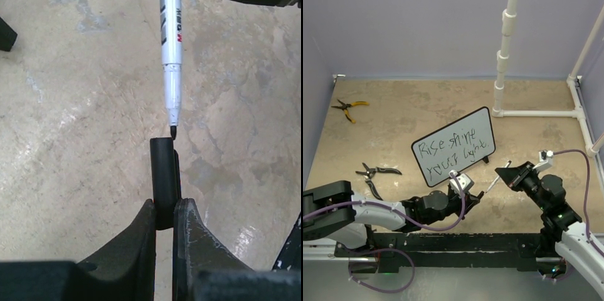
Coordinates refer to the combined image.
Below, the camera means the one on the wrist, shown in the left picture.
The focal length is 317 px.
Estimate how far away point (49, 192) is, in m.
0.213
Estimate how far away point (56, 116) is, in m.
0.237
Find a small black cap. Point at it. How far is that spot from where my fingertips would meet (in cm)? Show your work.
Where the fingertips would meet: at (171, 204), depth ≈ 14.8 cm
Small black cap: at (164, 182), depth ≈ 13.7 cm
Forward = object depth - fingertip depth = 13.7 - 14.8 = -1.1 cm
Right of the fingertips ≈ -0.3 cm
Down from the fingertips ≈ -1.1 cm
Total distance = √(forward² + right² + down²) = √((-1.1)² + (-0.3)² + (-1.1)²) = 1.6 cm
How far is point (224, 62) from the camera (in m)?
0.310
